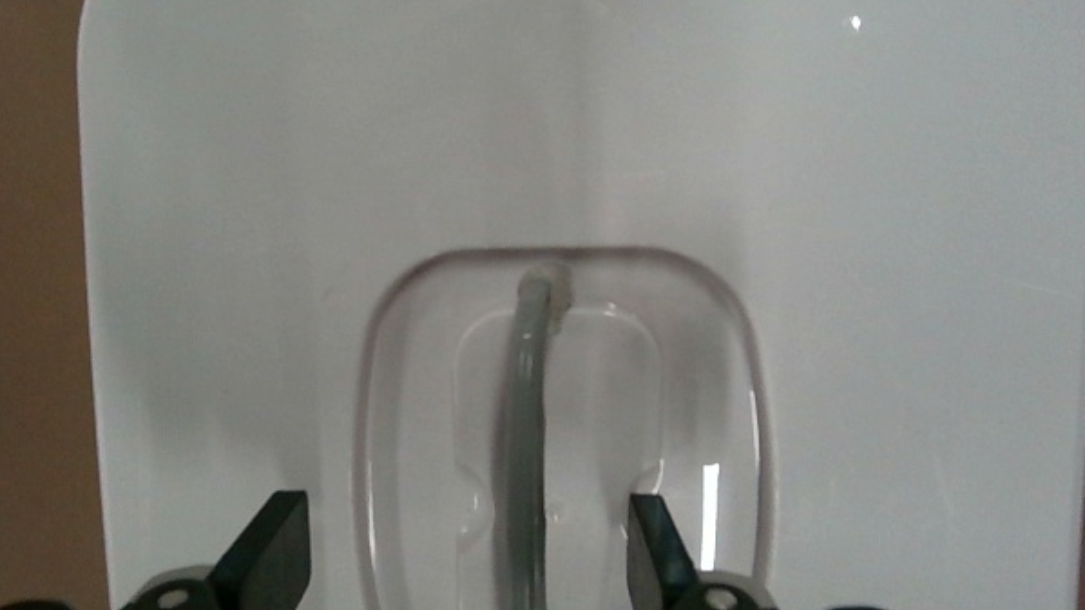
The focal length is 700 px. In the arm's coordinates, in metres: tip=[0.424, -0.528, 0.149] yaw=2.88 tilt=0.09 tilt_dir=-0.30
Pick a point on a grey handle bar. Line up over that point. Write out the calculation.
Grey handle bar: pixel (529, 455)
Where the gripper would land: (470, 535)
Offset right in the image ≈ 0.015 m
Offset up in the image ≈ 0.021 m
Image right, in the arm's axes = (cos(yaw), sin(yaw)) = (cos(2.88), sin(2.88)) = (-0.966, 0.259)
Image up, in the arm's axes = (-sin(yaw), cos(yaw)) = (-0.259, -0.966)
Move = offset right * image right + offset up * image up = 0.015 * (-0.966, 0.259) + 0.021 * (-0.259, -0.966) = (-0.020, -0.016) m
New position = tip + move = (0.424, -0.528) + (-0.020, -0.016) = (0.404, -0.544) m
Length of the move = sqrt((-0.020)^2 + (-0.016)^2) = 0.026 m
Already lined up (within 0.02 m)? 0.026 >= 0.02, so no
